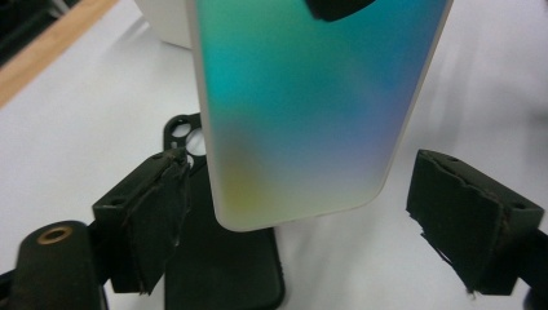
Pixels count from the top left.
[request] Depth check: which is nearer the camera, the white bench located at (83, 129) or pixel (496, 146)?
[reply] Pixel (496, 146)
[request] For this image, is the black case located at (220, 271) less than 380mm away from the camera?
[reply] Yes
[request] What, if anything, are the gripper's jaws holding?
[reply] Nothing
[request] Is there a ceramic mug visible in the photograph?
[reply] No, there is no ceramic mug in view.
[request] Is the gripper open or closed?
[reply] Open
